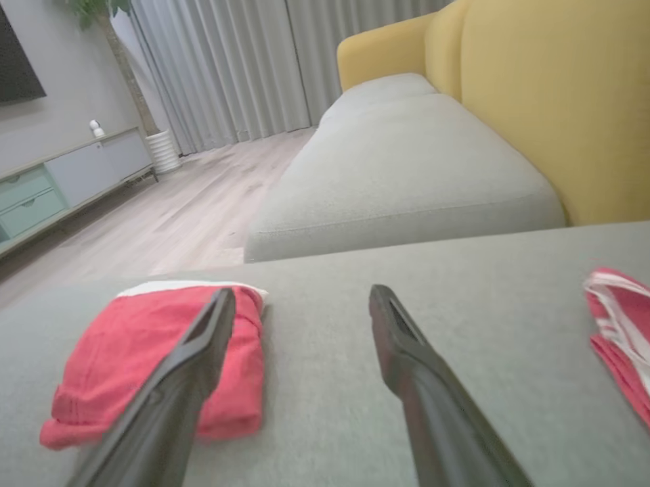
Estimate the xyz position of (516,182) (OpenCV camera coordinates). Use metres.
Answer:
(0.309, -0.098, 0.572)

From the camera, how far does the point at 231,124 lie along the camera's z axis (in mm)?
3824

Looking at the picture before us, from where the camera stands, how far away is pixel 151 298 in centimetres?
28.1

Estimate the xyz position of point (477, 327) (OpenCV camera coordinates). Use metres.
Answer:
(0.114, 0.063, 0.255)

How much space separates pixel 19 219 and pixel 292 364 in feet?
7.694

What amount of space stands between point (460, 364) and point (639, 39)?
44.6cm

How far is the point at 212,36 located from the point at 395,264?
392.5 cm

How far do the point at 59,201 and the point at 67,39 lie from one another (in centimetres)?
157.9

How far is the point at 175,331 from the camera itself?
0.787 feet

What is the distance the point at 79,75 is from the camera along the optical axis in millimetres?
2724

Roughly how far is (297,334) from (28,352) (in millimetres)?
342

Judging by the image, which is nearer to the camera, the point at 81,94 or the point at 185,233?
the point at 185,233

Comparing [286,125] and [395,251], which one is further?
[286,125]

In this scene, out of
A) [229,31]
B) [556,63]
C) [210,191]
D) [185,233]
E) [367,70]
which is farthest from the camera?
[229,31]

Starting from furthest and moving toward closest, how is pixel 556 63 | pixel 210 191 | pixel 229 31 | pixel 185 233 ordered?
pixel 229 31, pixel 210 191, pixel 185 233, pixel 556 63

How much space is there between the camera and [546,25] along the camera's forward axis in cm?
62.0

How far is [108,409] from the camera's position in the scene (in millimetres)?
195

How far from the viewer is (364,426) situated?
0.199 meters

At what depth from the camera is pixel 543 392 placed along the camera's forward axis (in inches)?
7.88

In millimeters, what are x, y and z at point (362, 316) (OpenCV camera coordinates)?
(32, 64, 288)

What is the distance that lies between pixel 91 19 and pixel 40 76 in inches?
31.97

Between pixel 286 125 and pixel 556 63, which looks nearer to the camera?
pixel 556 63

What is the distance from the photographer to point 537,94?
2.189 feet
